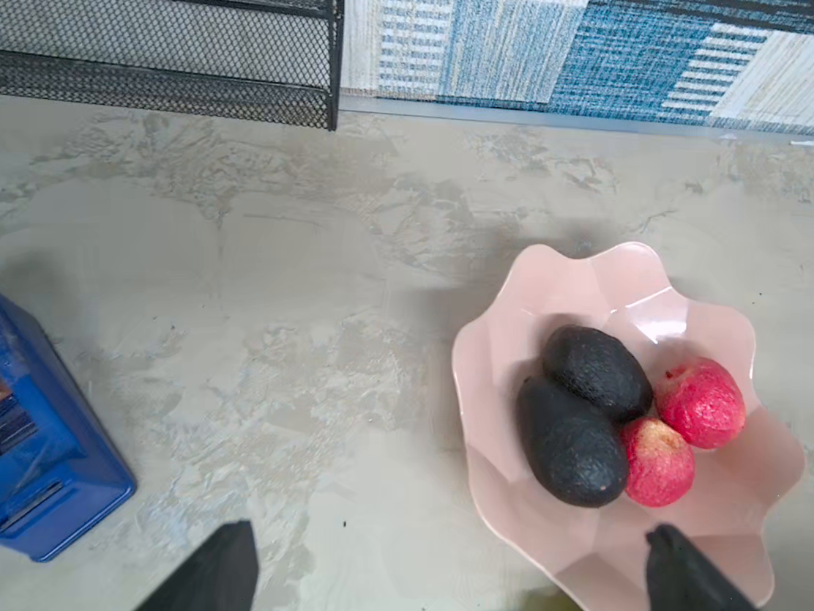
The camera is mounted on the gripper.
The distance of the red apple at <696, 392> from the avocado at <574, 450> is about 10.1 centimeters.
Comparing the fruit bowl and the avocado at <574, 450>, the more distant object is the fruit bowl.
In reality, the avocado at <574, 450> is 6.2 centimeters wide.
